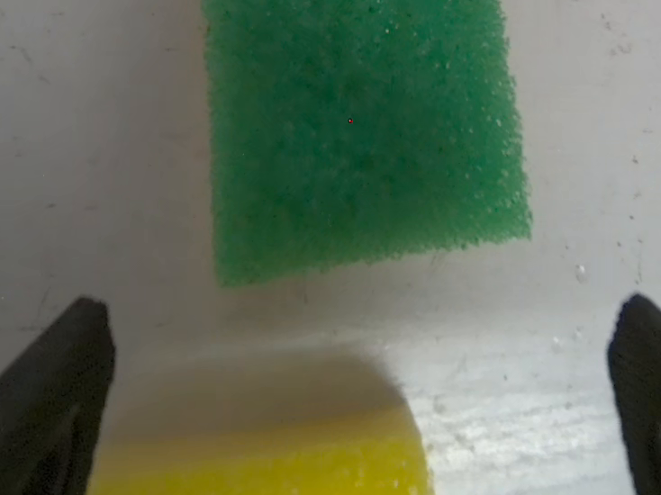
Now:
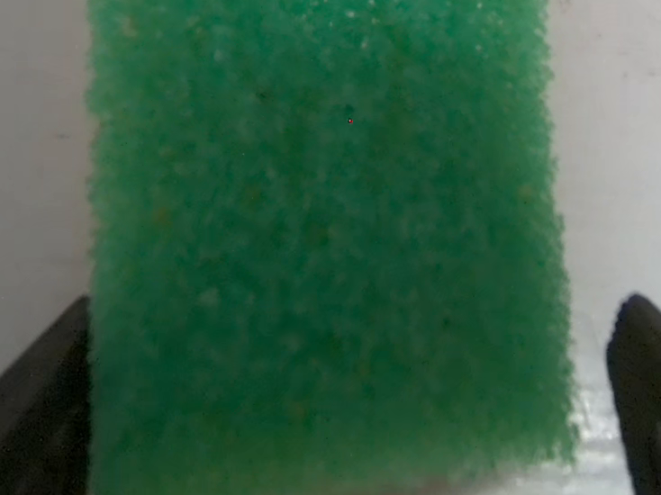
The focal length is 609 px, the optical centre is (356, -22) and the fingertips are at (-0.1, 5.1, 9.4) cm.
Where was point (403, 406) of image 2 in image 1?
[416, 201]
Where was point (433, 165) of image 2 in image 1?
[427, 46]
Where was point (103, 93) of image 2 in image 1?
[213, 0]
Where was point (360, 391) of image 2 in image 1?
[387, 192]
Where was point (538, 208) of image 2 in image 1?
[498, 72]
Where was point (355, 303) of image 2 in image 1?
[381, 135]
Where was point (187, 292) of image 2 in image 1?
[273, 126]
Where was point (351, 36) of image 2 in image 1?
out of view
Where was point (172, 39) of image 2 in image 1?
out of view
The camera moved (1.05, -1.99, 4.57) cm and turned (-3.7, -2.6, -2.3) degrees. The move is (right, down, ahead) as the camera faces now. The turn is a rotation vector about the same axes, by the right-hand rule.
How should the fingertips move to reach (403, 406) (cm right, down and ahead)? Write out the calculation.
Match in image 1: (416, 201)
Lens distortion: small
With the camera's turn undone = (416, 201) rotated by (3.7, 2.6, 2.3) degrees = (434, 161)
Parallax in y = 161 - 406 = -245 px
Pixels from centre = 161 - (-22) = 183 px
Depth = (focal length * move down - pixels from centre * move ahead) / parallax = (609 * (-1.99) - 183 * 4.57) / (-245) = (-1211.91 - 836.31) / (-245) = -2048.22 / (-245) = 8.4 cm
Right of the camera ≈ 0.6 cm
Down from the camera ≈ 5.5 cm
Offset = (right, down, depth) - fingertips = (0.6, 5.5, 8.4) - (-0.1, 5.1, 9.4) = (0.7, 0.4, -1.0) cm
Between the fingers? yes
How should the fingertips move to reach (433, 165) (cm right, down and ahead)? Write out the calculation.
Match in image 1: (427, 46)
Lens distortion: small
With the camera's turn undone = (427, 46) rotated by (3.7, 2.6, 2.3) degrees = (453, 10)
Parallax in y = 10 - 165 = -155 px
Pixels from centre = 10 - (-22) = 32 px
Depth = (focal length * move down - pixels from centre * move ahead) / parallax = (609 * (-1.99) - 32 * 4.57) / (-155) = (-1211.91 - 146.24) / (-155) = -1358.15 / (-155) = 8.8 cm
Right of the camera ≈ 1.1 cm
Down from the camera ≈ 2.5 cm
Offset = (right, down, depth) - fingertips = (1.1, 2.5, 8.8) - (-0.1, 5.1, 9.4) = (1.2, -2.6, -0.6) cm
Between the fingers? no
